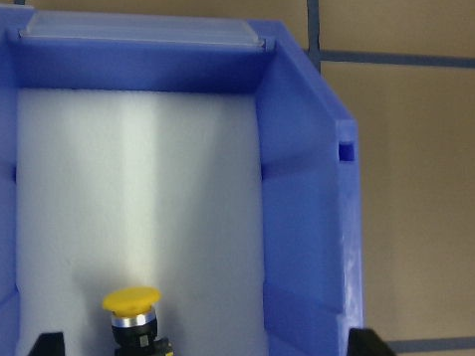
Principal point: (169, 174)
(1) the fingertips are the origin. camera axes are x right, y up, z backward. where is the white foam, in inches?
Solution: (-1.3, 2.0, -6.6)
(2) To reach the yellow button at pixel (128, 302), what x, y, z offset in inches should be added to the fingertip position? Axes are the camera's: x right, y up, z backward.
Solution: (-1.4, -0.8, -4.9)
